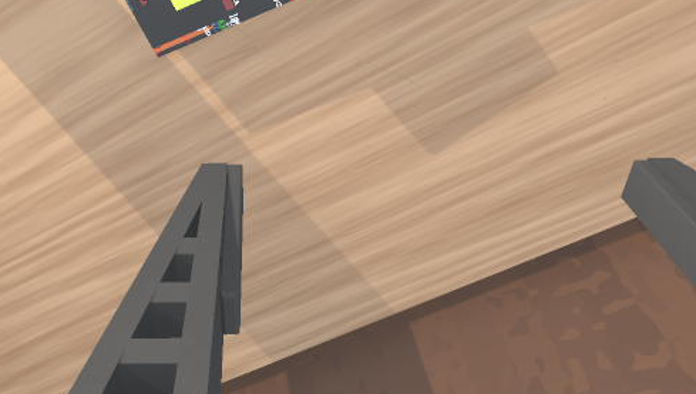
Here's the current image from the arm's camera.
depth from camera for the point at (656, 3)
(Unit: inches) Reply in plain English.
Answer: The point at (656, 3) is at a depth of 14.2 in.
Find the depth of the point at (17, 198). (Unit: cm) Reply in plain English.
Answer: From the viewpoint of this photo, the point at (17, 198) is 37.9 cm away.
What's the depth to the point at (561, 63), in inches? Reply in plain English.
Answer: The point at (561, 63) sits 14.7 in from the camera.
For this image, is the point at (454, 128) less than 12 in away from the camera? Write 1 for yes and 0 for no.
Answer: 0
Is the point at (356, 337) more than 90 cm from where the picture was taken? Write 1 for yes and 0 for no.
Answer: 0
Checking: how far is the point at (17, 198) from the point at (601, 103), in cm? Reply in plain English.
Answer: As the crow flies, the point at (17, 198) to the point at (601, 103) is 36.3 cm.
